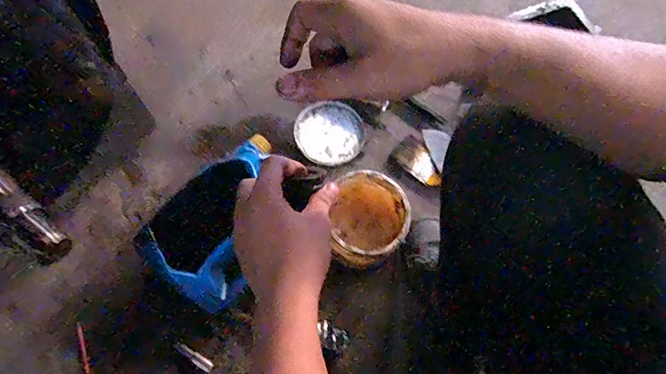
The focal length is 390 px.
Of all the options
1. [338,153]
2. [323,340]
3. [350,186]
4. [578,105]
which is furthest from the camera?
[338,153]

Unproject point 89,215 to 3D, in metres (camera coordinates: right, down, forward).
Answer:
(-0.468, 0.055, 0.759)

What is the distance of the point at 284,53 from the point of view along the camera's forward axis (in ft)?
1.038

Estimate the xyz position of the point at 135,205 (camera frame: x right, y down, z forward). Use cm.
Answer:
(-40.2, 3.8, 80.1)

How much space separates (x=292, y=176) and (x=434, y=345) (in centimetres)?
24.8

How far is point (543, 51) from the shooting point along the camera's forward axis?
29.1 cm

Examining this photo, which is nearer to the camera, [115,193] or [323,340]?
[323,340]

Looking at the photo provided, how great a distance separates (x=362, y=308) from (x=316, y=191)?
42.8cm

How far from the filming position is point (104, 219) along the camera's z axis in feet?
2.530

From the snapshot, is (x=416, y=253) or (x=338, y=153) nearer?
(x=416, y=253)

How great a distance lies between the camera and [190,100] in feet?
3.022

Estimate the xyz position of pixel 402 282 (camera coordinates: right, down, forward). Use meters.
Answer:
(0.129, 0.177, 0.733)

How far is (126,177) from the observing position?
80.2cm

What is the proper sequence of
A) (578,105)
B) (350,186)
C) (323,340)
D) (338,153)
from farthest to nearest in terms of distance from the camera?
(338,153)
(350,186)
(323,340)
(578,105)

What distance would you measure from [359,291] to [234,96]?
0.521m

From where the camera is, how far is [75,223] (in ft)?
2.432

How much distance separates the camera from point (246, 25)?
3.333 feet

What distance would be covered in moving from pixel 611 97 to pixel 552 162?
75 mm

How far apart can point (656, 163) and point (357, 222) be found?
51.2cm

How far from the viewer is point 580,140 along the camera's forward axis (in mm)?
333

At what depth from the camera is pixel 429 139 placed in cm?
86.1

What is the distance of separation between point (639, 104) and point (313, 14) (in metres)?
0.250

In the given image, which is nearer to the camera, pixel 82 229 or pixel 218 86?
pixel 82 229
